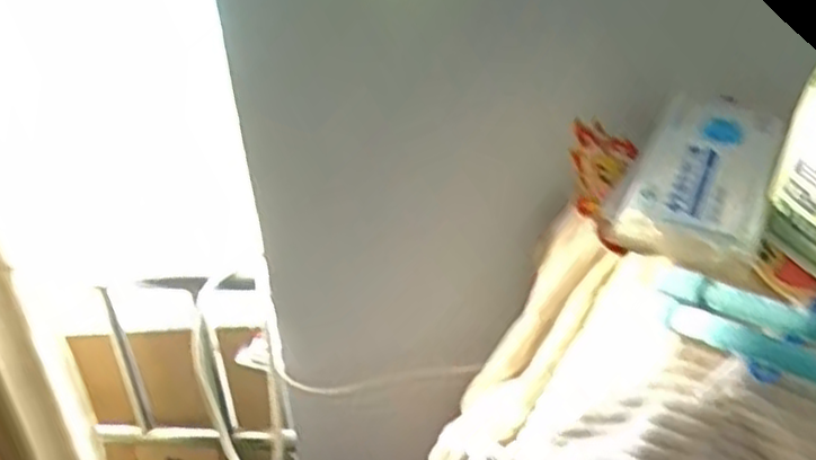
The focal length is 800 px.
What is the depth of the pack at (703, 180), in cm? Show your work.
Edge pixels: (715, 97), (676, 260)
Physical span ≈ 13.7 cm
Span in pixels = √((715 - 676)² + (260 - 97)²) = 168 px
Depth = focal length × physical span / span in pixels = 800 × 13.7 / 168 = 65.2 cm
